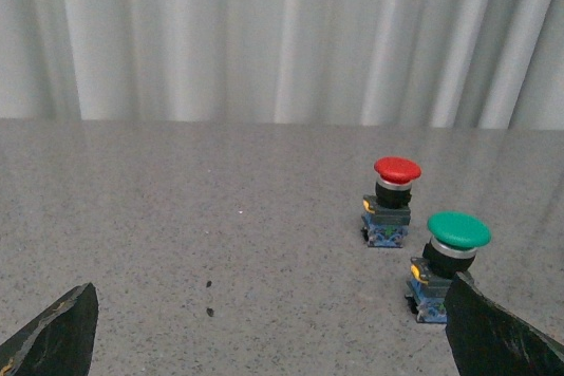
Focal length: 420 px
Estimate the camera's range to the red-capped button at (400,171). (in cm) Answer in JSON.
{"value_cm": 35.0}
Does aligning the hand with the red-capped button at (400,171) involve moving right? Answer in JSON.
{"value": true}
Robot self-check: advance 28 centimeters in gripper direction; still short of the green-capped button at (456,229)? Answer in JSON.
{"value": false}
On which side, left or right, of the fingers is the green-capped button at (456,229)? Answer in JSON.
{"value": "right"}
